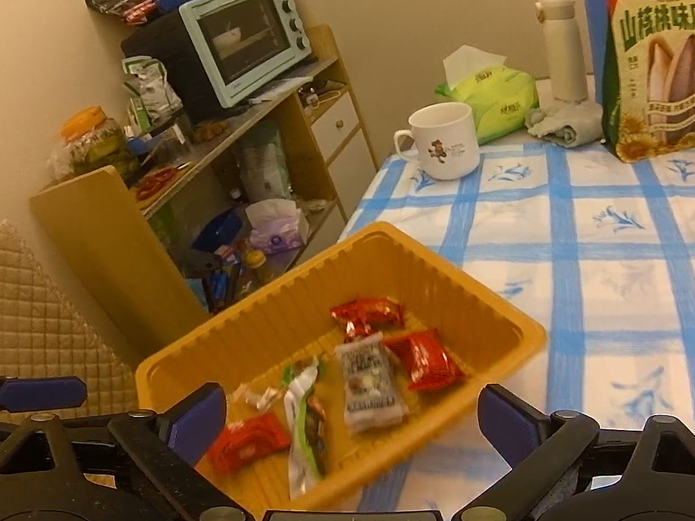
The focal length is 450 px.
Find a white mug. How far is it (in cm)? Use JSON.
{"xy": [441, 130], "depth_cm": 51.5}
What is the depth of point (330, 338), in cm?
41.7
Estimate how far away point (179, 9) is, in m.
0.832
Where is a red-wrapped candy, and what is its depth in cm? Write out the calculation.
Location: (431, 369)
Endpoints: (409, 333), (441, 388)
Size in the image = sqrt((441 - 409)^2 + (388 - 333)^2) = 64 px
True size: about 4.9 cm
Depth = focal length * true size / size in the image = 450 * 4.9 / 64 = 34.5 cm
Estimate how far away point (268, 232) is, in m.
1.121
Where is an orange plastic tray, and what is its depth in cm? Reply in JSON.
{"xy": [279, 326], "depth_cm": 40.3}
